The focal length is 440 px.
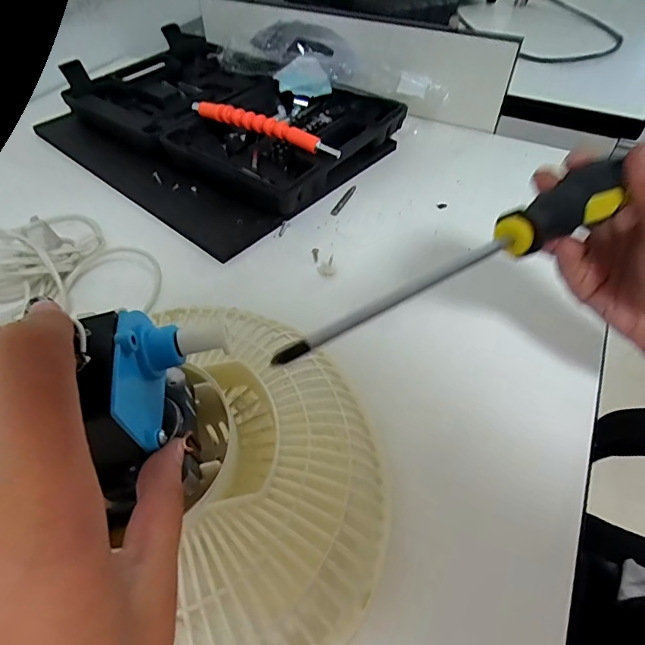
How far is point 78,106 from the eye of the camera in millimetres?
501

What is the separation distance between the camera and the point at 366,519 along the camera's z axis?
0.21 metres

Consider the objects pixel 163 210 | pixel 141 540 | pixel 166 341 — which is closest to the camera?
pixel 141 540

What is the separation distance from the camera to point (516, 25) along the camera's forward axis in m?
0.82

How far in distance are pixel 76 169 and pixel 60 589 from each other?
0.47m

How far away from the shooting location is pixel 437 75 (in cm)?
50.4

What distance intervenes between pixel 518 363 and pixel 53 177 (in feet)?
1.55

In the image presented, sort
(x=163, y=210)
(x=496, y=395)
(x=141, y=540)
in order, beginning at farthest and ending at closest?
(x=163, y=210) → (x=496, y=395) → (x=141, y=540)

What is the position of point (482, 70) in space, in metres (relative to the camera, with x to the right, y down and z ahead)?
(0.174, -0.274, 0.484)

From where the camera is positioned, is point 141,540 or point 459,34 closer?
point 141,540

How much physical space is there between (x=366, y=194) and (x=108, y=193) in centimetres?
25.4

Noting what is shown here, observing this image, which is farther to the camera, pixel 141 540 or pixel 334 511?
pixel 334 511

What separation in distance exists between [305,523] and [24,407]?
130 millimetres

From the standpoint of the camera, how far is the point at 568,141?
1.818 feet

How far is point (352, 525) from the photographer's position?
0.662 ft

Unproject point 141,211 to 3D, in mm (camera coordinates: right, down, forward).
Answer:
(-170, -104, 418)

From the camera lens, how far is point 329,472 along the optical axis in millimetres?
206

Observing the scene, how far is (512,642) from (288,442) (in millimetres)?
165

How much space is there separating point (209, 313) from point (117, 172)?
27.5cm

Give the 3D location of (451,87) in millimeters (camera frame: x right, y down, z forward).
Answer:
(147, -267, 505)

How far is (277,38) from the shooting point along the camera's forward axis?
20.07 inches

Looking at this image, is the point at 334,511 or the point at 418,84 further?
the point at 418,84

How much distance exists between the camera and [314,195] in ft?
1.35
